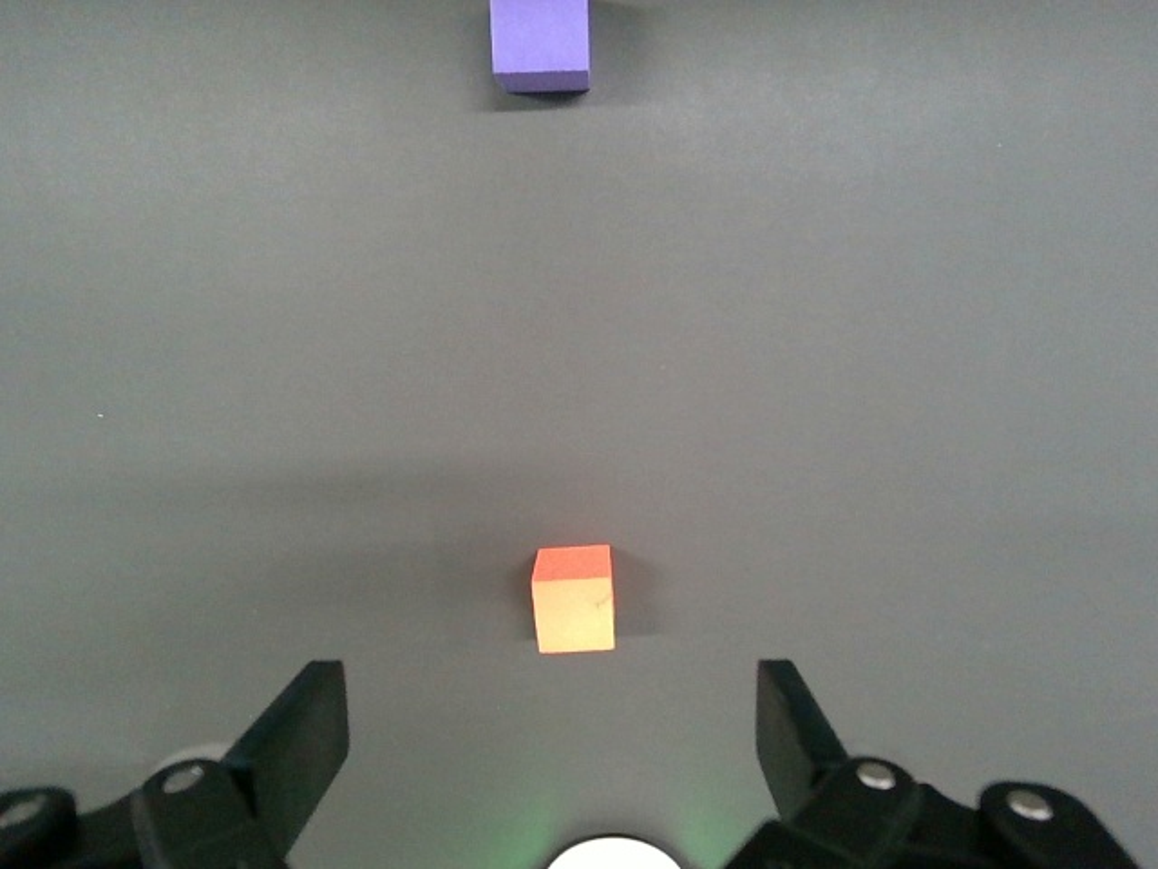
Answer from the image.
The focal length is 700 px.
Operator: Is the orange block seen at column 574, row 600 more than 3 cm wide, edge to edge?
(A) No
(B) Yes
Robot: B
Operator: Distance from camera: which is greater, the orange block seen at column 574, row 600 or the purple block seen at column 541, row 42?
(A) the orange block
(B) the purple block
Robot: A
